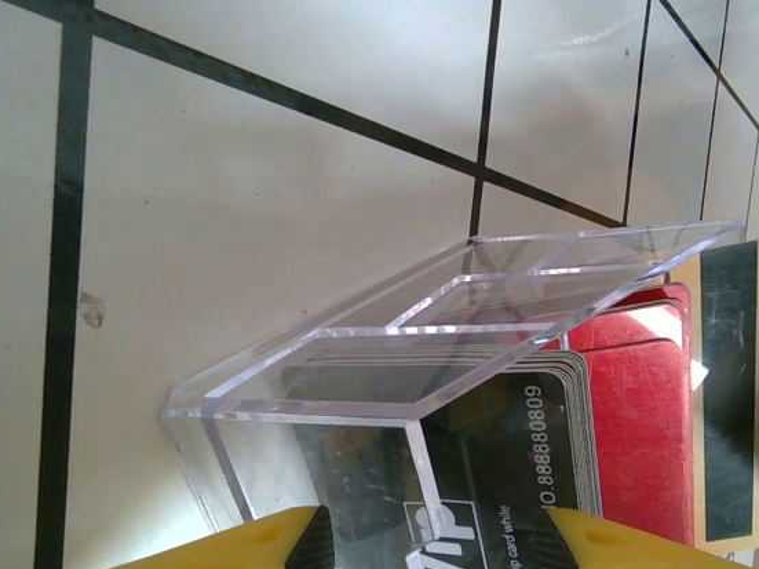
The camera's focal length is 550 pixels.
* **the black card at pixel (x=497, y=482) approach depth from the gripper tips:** 1.5 centimetres
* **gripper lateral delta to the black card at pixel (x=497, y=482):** 1.3 centimetres to the right
